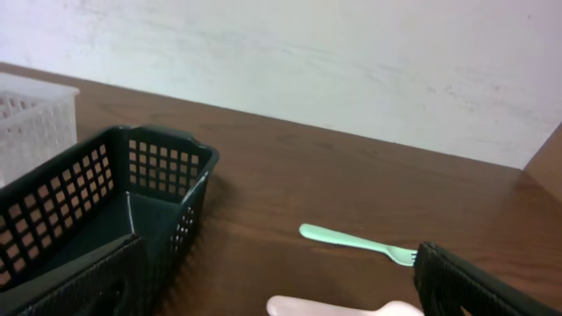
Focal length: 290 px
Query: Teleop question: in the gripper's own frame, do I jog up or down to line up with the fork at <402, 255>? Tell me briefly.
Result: You'd move down.
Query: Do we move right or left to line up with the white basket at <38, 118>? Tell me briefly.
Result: Left.
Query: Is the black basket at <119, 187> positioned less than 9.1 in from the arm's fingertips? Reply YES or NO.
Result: NO
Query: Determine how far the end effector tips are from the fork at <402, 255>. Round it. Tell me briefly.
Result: Roughly 12 in.
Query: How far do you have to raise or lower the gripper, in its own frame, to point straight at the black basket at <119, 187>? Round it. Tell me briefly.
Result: You'd move 4 in down.
